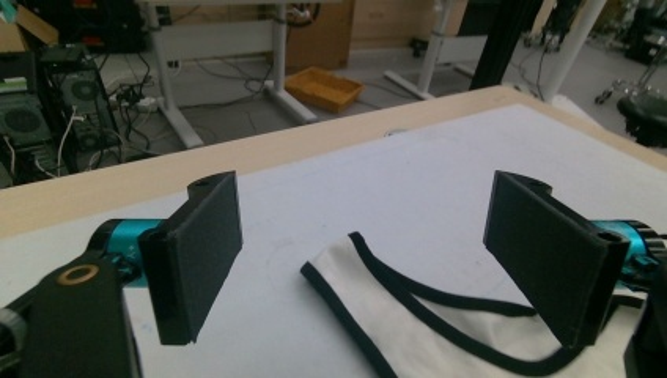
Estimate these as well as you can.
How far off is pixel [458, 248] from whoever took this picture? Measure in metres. 0.282
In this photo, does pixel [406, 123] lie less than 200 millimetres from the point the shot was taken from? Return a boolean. False
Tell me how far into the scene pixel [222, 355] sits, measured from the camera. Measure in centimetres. 19.6
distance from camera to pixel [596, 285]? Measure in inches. 2.7
